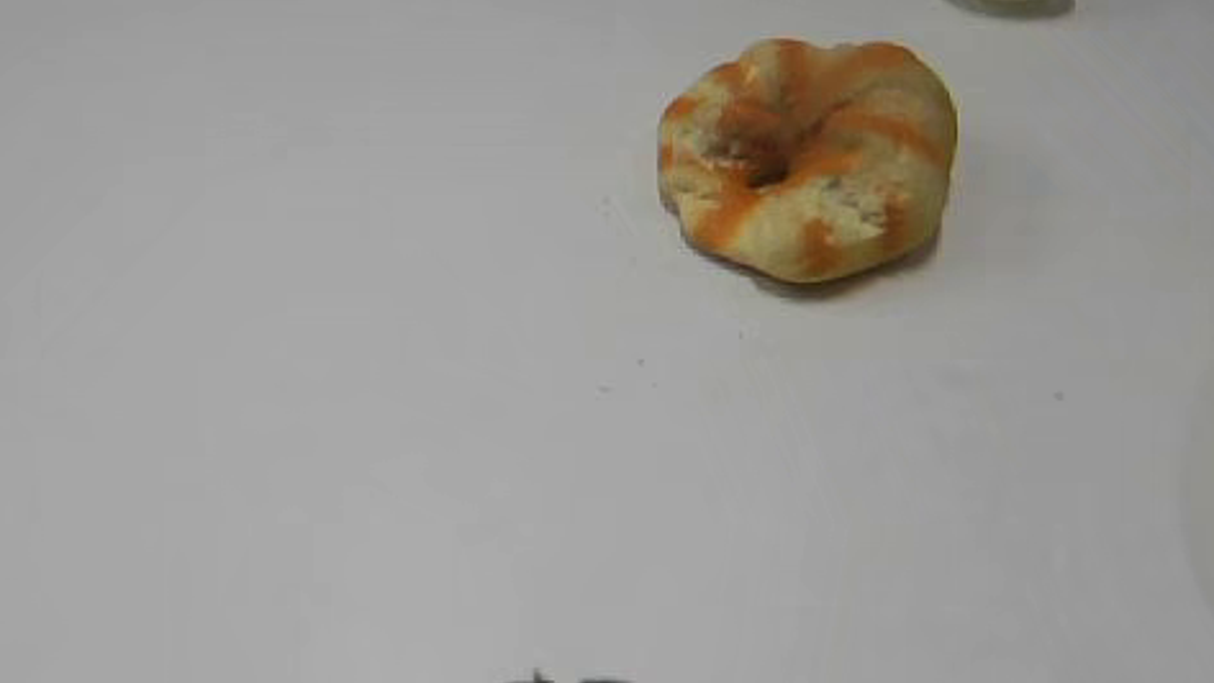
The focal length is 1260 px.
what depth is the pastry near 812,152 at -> ~412 mm
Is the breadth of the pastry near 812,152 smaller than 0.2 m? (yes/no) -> Yes
